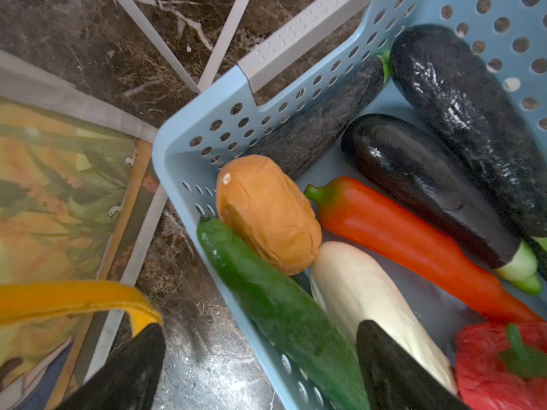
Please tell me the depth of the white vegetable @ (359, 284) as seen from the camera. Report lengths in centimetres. 13.9
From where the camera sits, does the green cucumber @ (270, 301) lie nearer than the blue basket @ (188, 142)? Yes
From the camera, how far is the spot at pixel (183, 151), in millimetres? 131
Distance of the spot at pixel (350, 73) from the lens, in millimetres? 167
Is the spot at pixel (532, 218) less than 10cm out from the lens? No
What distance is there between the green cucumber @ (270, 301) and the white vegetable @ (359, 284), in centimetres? 6.4
